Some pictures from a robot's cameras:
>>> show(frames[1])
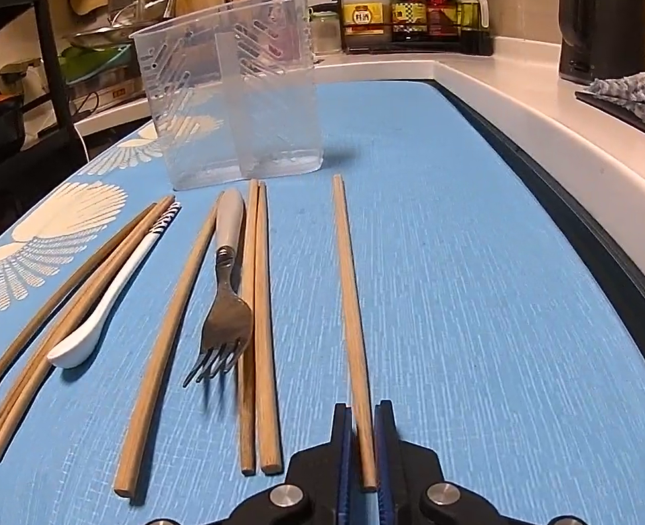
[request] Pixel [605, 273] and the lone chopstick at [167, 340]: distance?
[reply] Approximately 0.212 m.
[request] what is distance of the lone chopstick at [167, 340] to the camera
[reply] Approximately 0.166 m.
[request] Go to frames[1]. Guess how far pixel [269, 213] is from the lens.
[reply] Approximately 0.276 m.
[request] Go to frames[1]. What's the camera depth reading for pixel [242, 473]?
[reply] Approximately 0.114 m.
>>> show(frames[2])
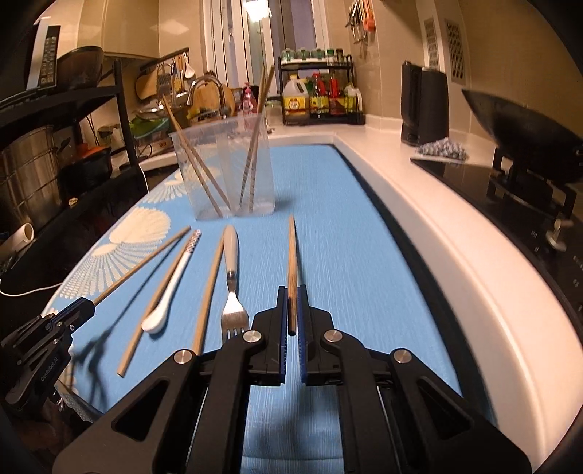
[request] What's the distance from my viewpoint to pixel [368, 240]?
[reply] Approximately 0.269 m.
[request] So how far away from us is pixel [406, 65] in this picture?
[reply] Approximately 0.387 m.
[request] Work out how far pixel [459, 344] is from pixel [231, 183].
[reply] Approximately 0.349 m.
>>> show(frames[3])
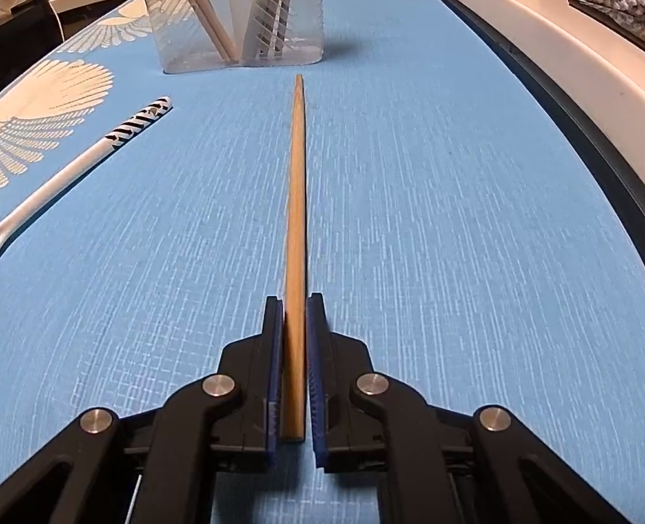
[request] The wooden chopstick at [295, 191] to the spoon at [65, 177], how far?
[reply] Approximately 0.136 m.
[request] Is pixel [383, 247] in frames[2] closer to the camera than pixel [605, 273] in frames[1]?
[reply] No.
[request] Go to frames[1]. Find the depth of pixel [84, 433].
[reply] Approximately 0.131 m.
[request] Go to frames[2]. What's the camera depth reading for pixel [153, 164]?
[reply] Approximately 0.776 m.
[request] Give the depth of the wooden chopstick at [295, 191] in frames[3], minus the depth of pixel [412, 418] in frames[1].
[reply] 0.046 m.
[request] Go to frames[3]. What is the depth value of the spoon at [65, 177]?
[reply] Approximately 0.189 m.
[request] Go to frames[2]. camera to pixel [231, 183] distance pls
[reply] Approximately 0.329 m.
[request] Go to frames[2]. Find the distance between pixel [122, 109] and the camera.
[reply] Approximately 0.597 m.
